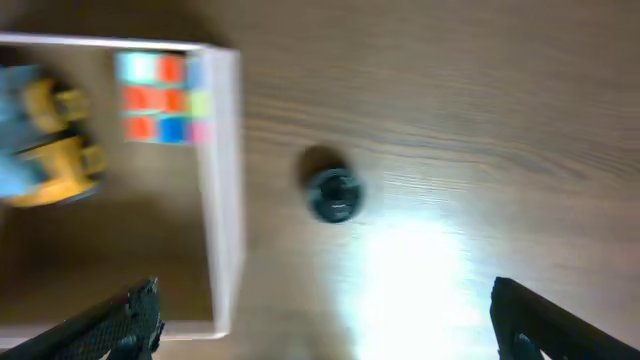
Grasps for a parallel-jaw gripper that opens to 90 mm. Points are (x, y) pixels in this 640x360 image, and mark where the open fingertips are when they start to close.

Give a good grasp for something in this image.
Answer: [[298, 203], [370, 178]]

